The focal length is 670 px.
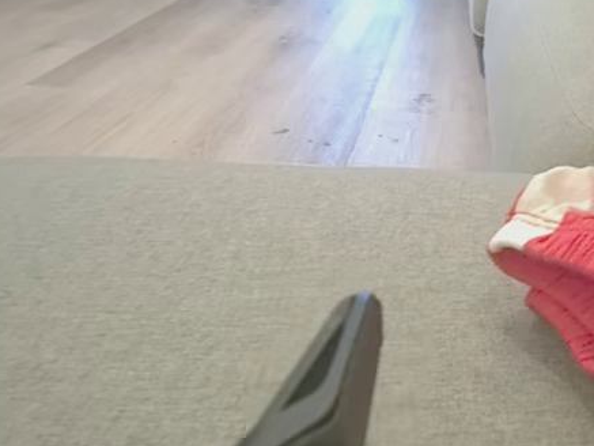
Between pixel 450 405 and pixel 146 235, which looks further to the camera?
pixel 146 235

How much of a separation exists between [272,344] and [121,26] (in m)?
1.998

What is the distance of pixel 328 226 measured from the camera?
31.4cm

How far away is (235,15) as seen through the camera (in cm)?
221.8

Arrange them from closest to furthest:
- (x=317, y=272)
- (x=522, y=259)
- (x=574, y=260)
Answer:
(x=574, y=260)
(x=522, y=259)
(x=317, y=272)

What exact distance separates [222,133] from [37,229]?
1.076 metres

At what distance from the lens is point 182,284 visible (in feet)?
0.908

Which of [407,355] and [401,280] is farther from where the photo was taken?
[401,280]

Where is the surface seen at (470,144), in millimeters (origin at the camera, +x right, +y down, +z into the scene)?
(342, -161, 1321)

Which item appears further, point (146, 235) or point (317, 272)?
point (146, 235)

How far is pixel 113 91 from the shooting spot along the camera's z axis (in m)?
1.610

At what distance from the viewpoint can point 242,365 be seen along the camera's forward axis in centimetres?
22.9

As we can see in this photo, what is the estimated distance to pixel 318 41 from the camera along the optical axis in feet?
6.518

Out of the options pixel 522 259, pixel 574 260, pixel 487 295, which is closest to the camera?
pixel 574 260

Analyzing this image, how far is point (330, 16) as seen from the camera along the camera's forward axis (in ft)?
7.295

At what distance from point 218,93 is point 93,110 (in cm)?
24.8

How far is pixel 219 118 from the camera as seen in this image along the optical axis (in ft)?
4.795

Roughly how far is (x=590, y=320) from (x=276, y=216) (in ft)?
0.576

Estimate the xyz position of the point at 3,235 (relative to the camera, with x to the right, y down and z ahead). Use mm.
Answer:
(-121, 6, 333)

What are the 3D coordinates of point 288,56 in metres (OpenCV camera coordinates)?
(-0.013, -0.433, 1.841)

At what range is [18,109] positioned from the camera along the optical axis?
152.3 cm

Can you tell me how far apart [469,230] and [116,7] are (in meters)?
2.179

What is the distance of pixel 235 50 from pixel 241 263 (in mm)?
1660
